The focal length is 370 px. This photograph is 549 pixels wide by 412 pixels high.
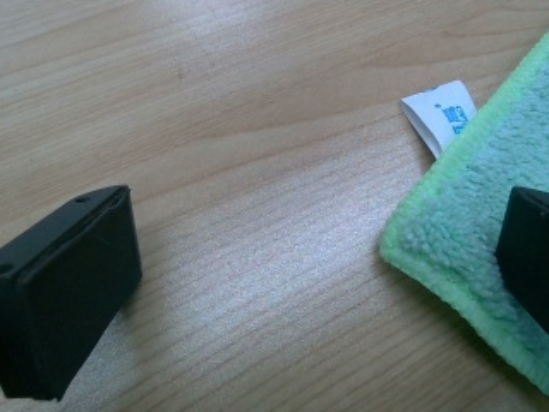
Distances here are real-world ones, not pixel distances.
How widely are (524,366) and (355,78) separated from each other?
3.64 inches

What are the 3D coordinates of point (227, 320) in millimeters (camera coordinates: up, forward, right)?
(-28, 92, -11)

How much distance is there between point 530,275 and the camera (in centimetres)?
7.4

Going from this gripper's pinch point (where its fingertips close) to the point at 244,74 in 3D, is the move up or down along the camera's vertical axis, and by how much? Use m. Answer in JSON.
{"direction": "up", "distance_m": 0.045}

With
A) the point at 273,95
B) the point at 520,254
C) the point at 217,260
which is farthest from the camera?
the point at 273,95

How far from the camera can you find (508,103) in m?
0.100

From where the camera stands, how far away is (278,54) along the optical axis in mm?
126

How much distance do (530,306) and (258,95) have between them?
9.3cm

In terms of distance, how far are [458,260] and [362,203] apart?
0.098ft

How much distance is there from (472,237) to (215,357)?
6.7 centimetres

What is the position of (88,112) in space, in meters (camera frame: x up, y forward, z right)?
(0.029, 0.118, -0.058)

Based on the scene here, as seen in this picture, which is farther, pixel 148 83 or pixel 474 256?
pixel 148 83

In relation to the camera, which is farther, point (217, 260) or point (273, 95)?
point (273, 95)

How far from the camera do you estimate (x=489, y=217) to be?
0.088 m

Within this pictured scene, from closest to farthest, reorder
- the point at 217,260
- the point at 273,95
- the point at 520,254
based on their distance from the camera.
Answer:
the point at 520,254 → the point at 217,260 → the point at 273,95

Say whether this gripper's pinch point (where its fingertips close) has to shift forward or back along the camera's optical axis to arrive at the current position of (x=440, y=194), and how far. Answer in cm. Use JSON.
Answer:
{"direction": "back", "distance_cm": 2.1}

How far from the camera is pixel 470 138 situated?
0.096 m

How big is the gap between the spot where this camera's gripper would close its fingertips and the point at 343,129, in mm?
26

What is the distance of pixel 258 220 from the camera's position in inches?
4.04

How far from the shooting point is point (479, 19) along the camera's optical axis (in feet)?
0.430

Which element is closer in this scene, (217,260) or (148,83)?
(217,260)

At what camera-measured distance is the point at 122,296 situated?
0.083 metres

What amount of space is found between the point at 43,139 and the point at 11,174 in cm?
1.3

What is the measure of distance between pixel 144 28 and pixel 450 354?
0.456ft

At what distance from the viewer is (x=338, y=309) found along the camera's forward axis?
0.092 m

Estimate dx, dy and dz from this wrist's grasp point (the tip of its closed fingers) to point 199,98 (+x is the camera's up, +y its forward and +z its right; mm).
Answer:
(36, 8, -39)

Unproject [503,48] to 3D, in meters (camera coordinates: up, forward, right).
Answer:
(0.055, 0.125, 0.080)
